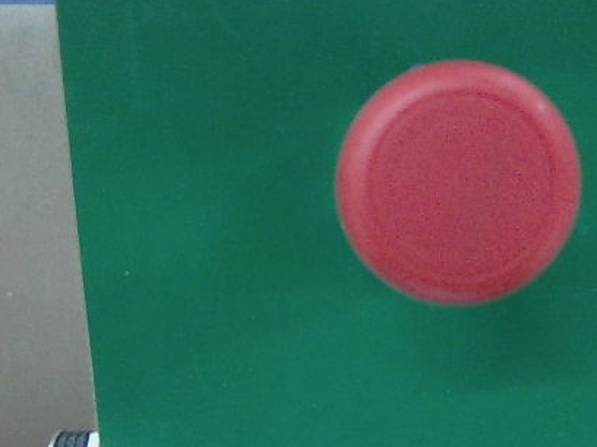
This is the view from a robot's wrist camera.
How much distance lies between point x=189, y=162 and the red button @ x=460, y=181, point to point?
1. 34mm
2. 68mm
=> 2.
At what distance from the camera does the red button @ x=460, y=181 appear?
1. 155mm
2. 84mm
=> 1.
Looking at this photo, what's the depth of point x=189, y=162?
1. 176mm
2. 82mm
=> 1.
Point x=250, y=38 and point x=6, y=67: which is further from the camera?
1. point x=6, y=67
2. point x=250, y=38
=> 1.
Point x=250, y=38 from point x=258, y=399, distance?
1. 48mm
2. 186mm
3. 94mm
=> 3.
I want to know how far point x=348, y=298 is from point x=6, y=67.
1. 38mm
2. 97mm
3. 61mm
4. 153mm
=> 4.
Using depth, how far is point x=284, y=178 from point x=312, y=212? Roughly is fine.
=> 11mm
